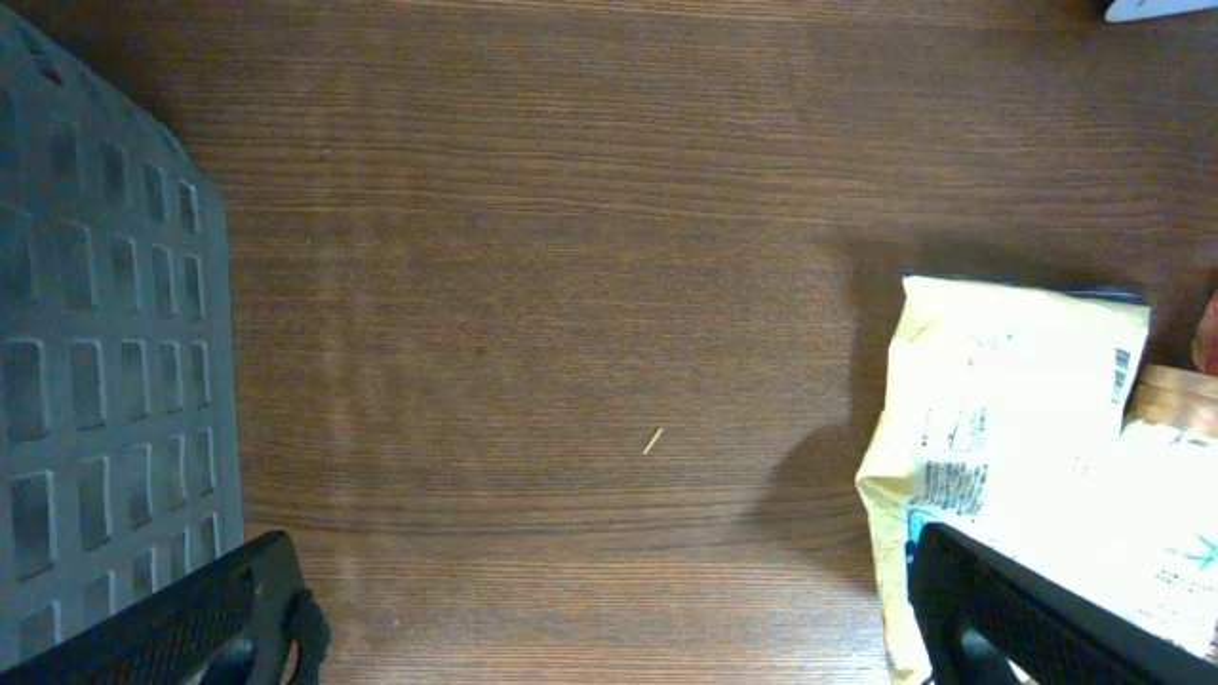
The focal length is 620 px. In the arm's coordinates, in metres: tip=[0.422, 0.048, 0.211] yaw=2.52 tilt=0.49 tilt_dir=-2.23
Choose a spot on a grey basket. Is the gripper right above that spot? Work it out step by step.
Grey basket: pixel (120, 488)
Going straight down, the gripper lands at: (599, 424)
Offset right in the image ≈ -0.170 m
Offset up in the image ≈ -0.015 m
Image right, in the arm's axes = (cos(yaw), sin(yaw)) = (cos(2.52), sin(2.52)) = (-0.813, 0.582)
Image up, in the arm's axes = (-sin(yaw), cos(yaw)) = (-0.582, -0.813)
Move = offset right × image right + offset up × image up = -0.170 × (-0.813, 0.582) + (-0.015) × (-0.582, -0.813) = (0.147, -0.087) m
Goal = tip + move = (0.422, 0.048) + (0.147, -0.087) = (0.569, -0.039) m
Length of the move = √(0.147² + (-0.087)²) = 0.171 m
Lined up (within 0.02 m)? 0.171 ≥ 0.02, so no
